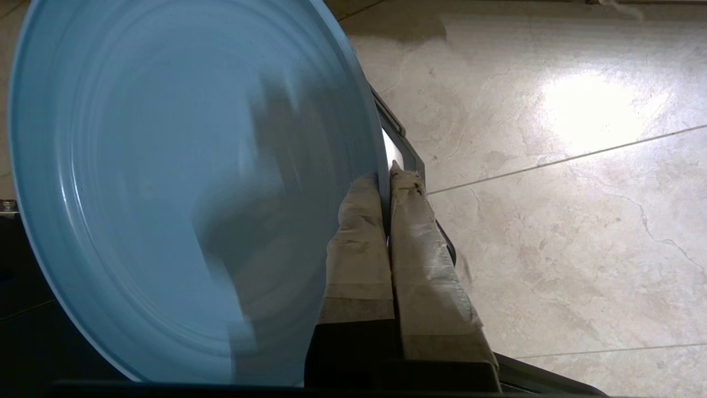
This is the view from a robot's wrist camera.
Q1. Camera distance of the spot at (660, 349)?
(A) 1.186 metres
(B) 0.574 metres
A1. (B)

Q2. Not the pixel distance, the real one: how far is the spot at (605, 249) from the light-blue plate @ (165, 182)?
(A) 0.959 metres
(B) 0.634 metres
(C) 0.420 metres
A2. (B)

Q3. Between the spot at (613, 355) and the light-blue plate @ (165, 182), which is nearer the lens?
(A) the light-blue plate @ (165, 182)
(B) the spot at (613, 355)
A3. (A)

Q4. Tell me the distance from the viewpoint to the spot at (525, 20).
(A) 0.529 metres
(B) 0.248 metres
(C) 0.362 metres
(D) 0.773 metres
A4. (A)

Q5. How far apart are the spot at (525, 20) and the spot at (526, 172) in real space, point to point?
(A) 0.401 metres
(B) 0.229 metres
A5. (B)

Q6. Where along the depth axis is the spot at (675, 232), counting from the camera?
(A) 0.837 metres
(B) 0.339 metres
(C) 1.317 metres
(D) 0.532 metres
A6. (D)

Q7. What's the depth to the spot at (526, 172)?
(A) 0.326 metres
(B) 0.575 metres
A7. (B)

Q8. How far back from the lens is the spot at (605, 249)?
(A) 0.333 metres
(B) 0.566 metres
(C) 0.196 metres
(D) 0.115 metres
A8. (B)

